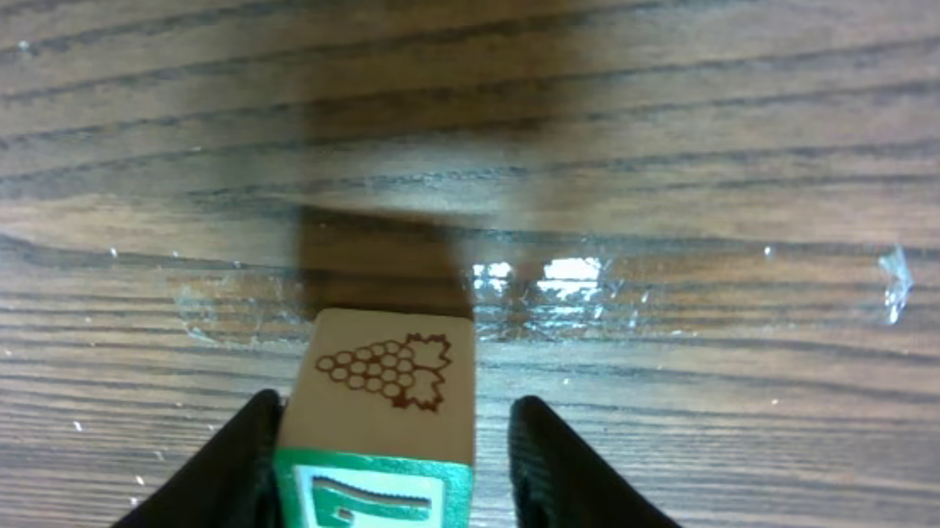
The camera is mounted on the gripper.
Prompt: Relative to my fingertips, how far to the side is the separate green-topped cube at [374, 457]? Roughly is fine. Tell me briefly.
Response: From here, 5 mm left.

